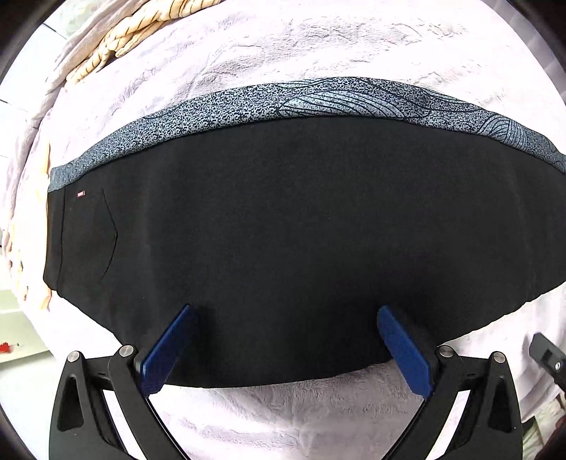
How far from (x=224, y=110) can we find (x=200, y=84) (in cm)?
6.3

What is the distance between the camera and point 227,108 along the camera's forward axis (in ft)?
0.492

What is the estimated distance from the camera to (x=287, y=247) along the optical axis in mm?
131

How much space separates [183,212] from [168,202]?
1.8 cm

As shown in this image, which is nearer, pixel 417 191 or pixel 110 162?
pixel 417 191

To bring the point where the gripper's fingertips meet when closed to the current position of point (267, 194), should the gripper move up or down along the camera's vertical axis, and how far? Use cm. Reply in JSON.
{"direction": "up", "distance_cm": 6.4}

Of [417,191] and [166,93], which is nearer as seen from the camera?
[417,191]

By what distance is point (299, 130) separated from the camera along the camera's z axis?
14.2cm

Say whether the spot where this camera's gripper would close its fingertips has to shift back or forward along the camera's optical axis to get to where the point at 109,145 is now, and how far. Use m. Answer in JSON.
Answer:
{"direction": "forward", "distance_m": 0.041}

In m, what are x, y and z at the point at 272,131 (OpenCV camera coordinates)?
(-0.007, -0.079, 0.144)

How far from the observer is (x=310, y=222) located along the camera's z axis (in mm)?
131

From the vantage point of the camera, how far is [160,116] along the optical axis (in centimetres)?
16.0

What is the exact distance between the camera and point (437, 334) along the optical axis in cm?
10.4

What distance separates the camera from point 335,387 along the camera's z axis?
12.1 centimetres

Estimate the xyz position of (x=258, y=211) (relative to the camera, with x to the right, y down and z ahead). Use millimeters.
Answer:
(-15, -18, 137)

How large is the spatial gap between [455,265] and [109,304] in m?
0.278

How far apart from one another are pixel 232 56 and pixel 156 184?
0.493ft

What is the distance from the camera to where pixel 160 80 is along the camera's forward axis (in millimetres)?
180

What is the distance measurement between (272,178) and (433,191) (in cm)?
11.2

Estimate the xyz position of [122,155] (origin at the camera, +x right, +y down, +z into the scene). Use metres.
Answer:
(-0.166, -0.088, 0.169)

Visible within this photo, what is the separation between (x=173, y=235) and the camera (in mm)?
143

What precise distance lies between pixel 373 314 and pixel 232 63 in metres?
0.247

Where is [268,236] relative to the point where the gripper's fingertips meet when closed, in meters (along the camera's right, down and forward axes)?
(-0.008, -0.037, 0.003)

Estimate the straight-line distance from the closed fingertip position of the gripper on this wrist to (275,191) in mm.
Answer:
66
